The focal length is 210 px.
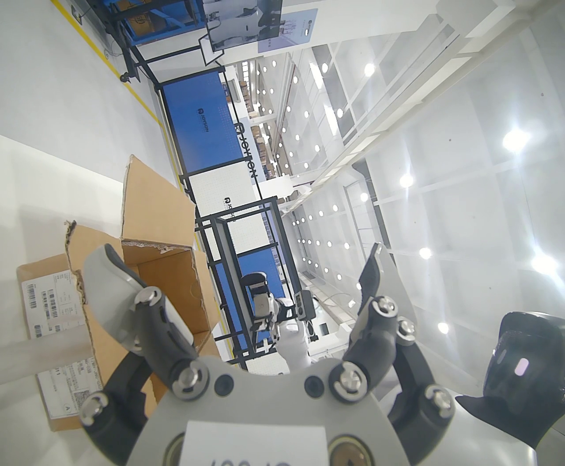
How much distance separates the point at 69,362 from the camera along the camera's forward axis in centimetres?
24.1

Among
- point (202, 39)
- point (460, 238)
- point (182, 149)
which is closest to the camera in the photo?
point (202, 39)

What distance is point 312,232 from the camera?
7.21 metres

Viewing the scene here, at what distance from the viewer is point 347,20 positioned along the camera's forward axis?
2.92 metres

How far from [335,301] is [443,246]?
3.47 m

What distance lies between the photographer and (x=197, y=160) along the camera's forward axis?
324.2 centimetres

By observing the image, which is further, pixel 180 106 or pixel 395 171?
pixel 395 171

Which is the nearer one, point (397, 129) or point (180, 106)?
point (180, 106)

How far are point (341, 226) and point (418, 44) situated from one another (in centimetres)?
437.1

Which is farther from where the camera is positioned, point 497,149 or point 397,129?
point 397,129

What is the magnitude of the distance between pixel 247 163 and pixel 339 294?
5256 millimetres

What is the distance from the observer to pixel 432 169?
14.165 feet

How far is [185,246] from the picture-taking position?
20.42 inches

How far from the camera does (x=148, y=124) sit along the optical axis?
8.358ft

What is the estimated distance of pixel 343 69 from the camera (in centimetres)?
437.3

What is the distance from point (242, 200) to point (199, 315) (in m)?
2.83

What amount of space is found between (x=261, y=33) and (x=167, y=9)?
3.594 ft

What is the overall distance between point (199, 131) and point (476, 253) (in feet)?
18.13

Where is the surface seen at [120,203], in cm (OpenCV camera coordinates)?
(-40.5, -9.1, 55.9)

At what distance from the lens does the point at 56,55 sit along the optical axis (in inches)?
47.64

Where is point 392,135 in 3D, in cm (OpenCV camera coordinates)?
(285.1, -237.3, 481.0)

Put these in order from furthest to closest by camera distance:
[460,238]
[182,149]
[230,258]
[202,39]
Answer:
[460,238]
[182,149]
[202,39]
[230,258]

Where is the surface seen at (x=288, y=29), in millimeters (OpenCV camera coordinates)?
(262, -2954, 2846)
